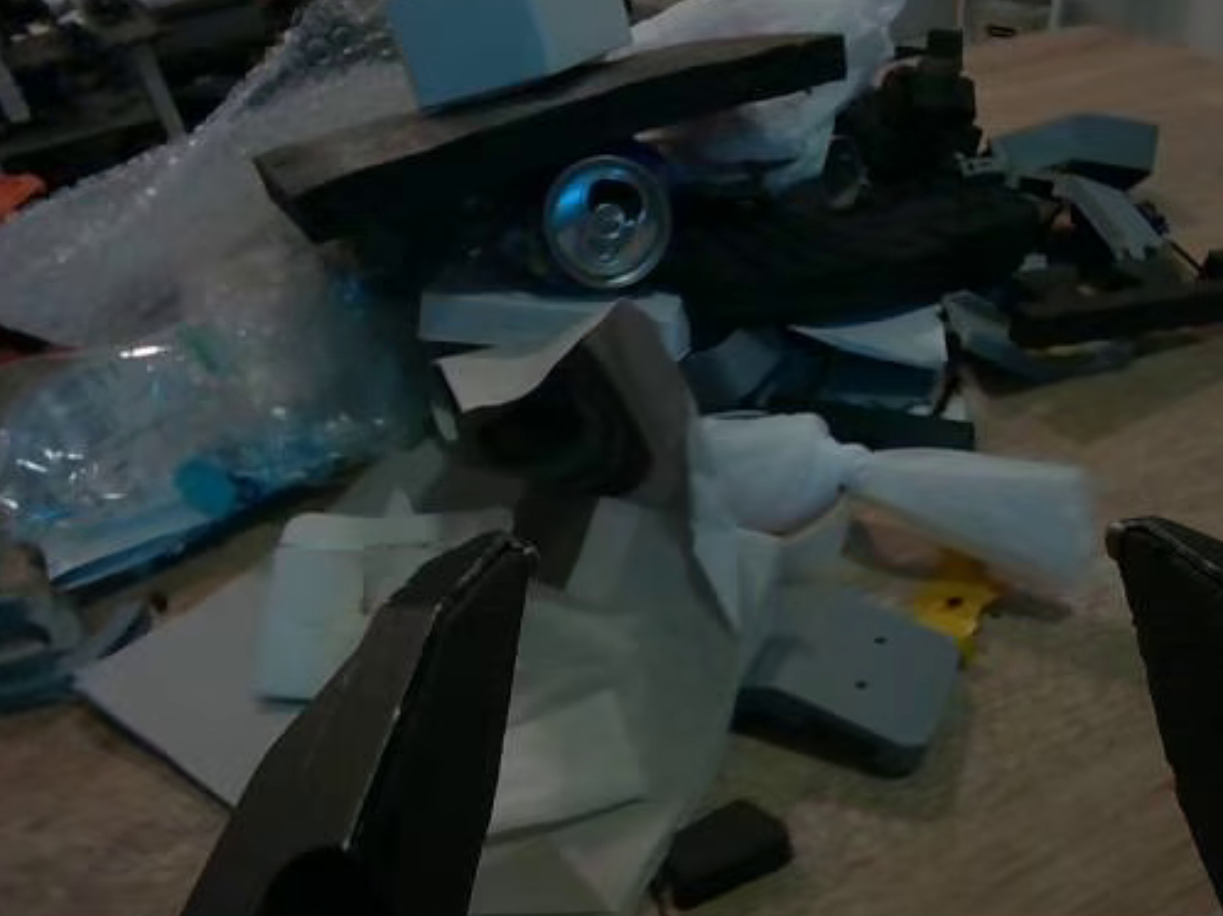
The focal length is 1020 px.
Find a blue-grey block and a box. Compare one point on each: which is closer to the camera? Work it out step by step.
Blue-grey block: pixel (850, 676), depth ≈ 30.2 cm
Box: pixel (480, 25), depth ≈ 42.1 cm
Comparison: 30.2 < 42.1
Closer to the camera: blue-grey block
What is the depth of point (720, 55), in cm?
43.0
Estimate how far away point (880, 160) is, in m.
0.574
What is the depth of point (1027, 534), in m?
0.327
